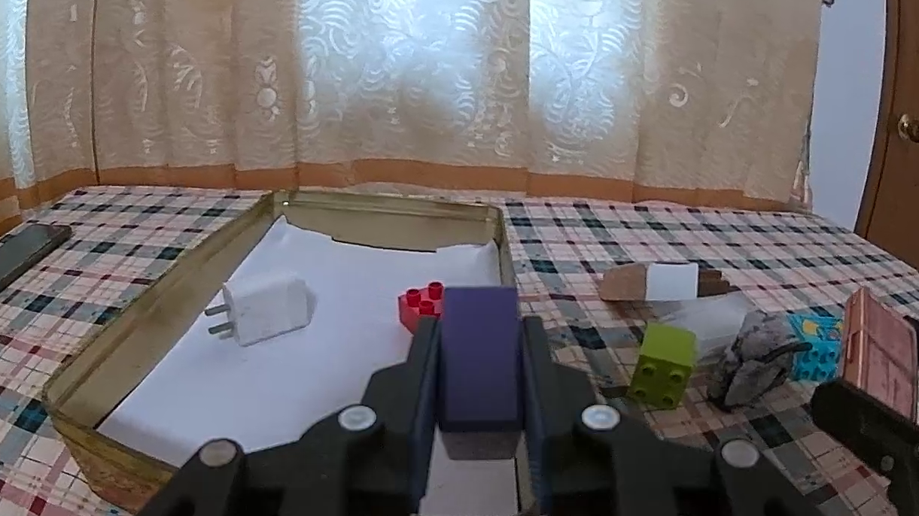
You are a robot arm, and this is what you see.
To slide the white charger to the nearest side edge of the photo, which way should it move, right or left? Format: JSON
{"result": "left"}
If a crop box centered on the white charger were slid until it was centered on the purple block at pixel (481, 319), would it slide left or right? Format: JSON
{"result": "right"}
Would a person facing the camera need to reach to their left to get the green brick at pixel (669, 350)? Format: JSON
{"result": "yes"}
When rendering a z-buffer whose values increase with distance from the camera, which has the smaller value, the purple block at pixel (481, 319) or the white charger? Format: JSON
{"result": "the purple block"}
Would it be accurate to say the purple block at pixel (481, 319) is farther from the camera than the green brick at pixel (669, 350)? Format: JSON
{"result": "no"}
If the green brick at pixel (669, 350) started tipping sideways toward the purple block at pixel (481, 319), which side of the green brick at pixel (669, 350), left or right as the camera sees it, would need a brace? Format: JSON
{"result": "left"}
